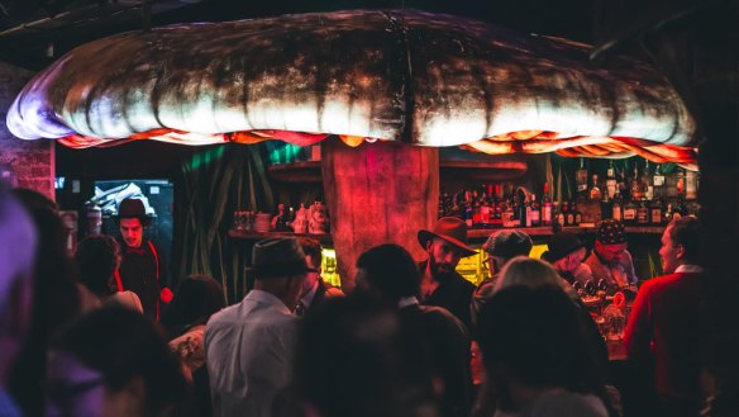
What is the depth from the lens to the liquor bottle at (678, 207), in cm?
995.3
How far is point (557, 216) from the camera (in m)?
9.641
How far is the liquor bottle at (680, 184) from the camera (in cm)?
996.1
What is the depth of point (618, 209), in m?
10.133
